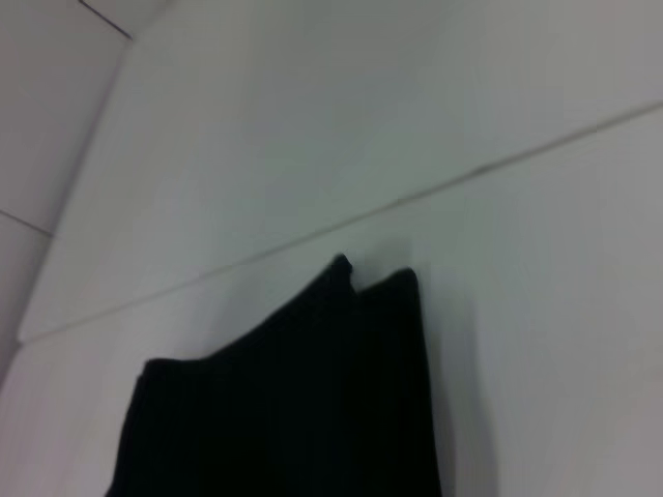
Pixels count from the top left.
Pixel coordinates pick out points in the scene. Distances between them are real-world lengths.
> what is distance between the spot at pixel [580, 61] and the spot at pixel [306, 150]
About 24.0 cm
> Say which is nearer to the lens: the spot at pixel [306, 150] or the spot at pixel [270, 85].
The spot at pixel [306, 150]
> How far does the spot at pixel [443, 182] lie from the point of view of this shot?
About 40.8 cm
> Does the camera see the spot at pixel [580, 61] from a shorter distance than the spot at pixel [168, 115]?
Yes
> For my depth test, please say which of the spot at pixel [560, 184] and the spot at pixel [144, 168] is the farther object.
The spot at pixel [144, 168]
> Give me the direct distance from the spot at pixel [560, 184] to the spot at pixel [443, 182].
About 8.3 cm
